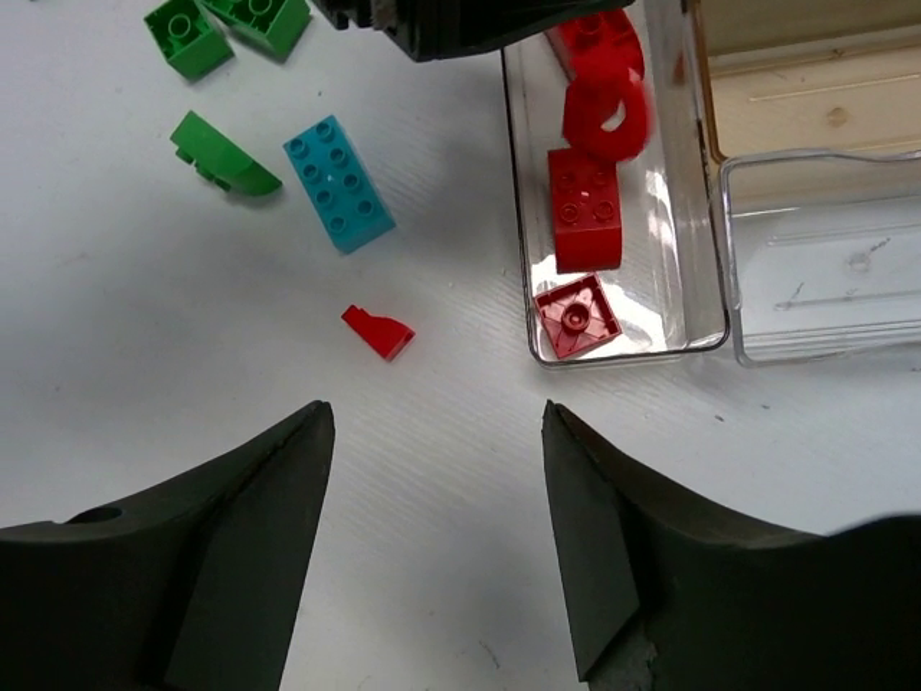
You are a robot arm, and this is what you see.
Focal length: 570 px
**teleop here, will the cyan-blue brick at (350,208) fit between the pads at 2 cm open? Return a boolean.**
false

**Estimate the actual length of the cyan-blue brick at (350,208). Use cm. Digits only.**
7

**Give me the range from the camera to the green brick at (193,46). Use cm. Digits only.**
30

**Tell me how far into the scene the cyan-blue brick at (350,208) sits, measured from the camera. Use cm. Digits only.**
29

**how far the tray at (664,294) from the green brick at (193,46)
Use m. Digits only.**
0.28

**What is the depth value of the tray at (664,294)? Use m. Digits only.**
0.28

